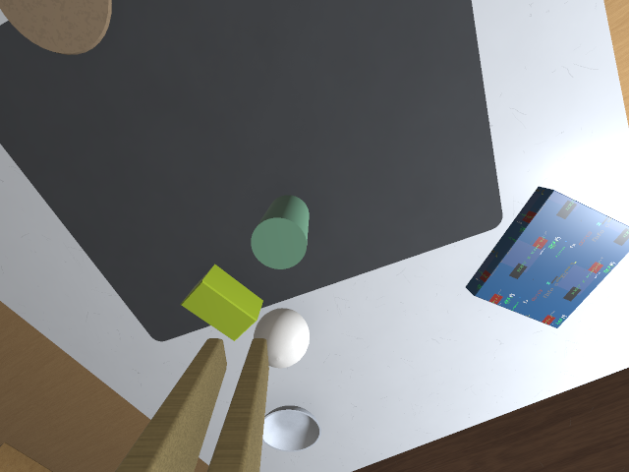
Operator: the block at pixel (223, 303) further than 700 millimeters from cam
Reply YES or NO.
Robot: NO
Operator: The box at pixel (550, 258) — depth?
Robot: approx. 303 millimeters
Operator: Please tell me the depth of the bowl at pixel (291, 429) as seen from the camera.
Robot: approx. 438 millimeters
